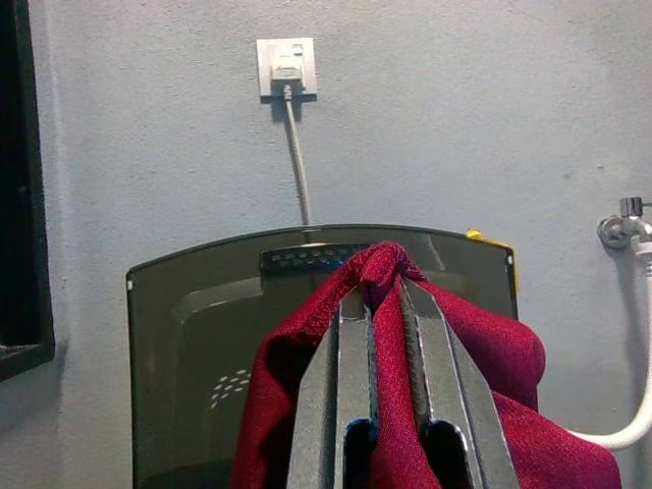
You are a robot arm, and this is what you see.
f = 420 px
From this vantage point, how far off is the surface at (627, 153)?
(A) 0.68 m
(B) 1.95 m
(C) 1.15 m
A
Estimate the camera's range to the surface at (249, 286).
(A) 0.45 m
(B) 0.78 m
A
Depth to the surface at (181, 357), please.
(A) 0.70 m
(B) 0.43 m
B
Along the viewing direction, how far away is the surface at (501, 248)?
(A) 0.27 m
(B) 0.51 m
B
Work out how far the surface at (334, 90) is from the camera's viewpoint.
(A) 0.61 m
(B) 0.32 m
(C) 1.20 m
A
